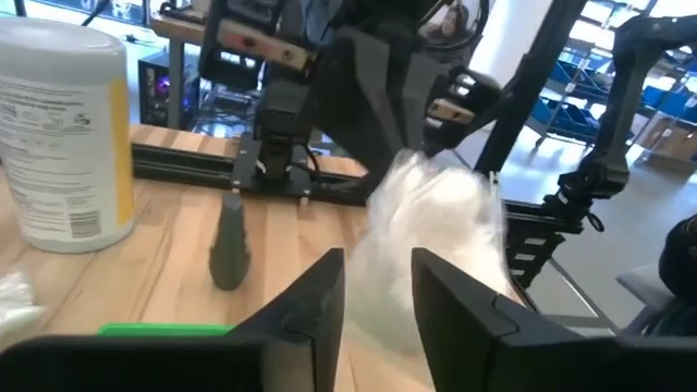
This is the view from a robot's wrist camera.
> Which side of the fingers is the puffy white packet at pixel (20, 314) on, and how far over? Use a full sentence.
The left/right displacement of the puffy white packet at pixel (20, 314) relative to the tool tip is 29.7 cm left.
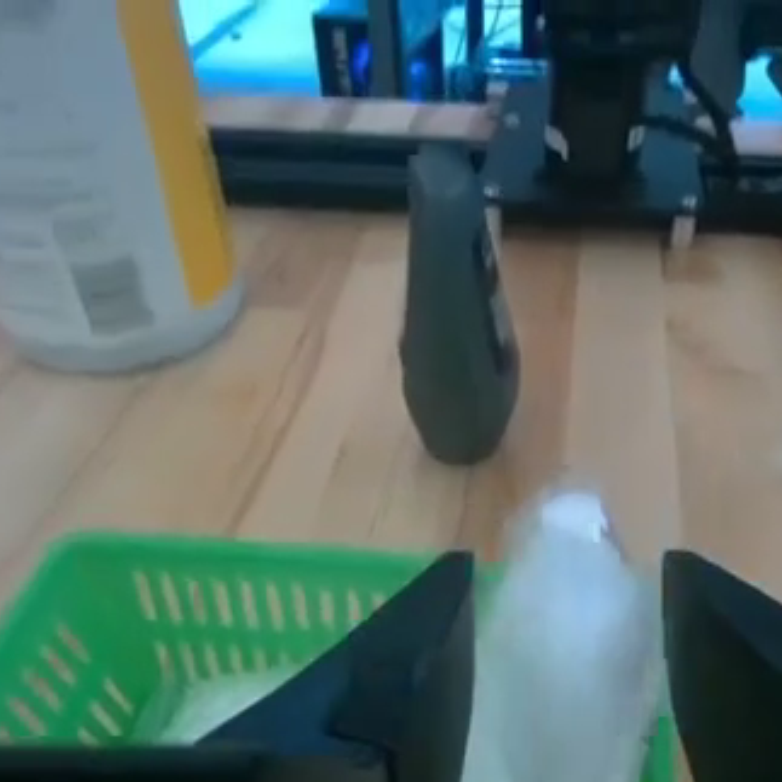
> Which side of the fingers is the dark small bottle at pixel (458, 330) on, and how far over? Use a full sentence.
The left/right displacement of the dark small bottle at pixel (458, 330) relative to the tool tip is 2.7 cm left.
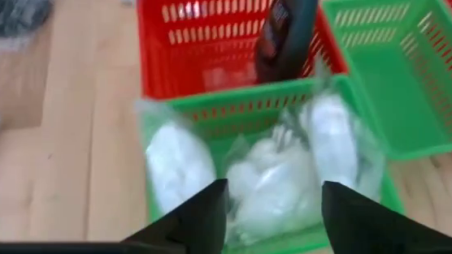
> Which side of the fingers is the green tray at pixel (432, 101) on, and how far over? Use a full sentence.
The left/right displacement of the green tray at pixel (432, 101) relative to the tool tip is 16.7 cm right.
